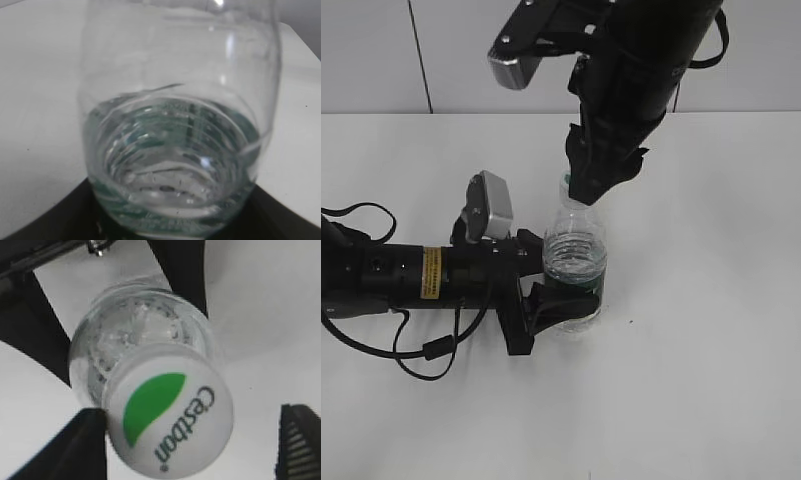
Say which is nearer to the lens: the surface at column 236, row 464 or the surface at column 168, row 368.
The nearer one is the surface at column 168, row 368.

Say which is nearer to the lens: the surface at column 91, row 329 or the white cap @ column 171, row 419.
The nearer one is the white cap @ column 171, row 419.

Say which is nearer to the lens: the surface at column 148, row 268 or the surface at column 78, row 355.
The nearer one is the surface at column 78, row 355.

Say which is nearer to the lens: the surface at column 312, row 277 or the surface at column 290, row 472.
The nearer one is the surface at column 290, row 472.

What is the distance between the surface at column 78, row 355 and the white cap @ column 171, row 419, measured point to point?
I get 7 cm.

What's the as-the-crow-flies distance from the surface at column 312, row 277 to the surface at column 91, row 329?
About 17 cm.

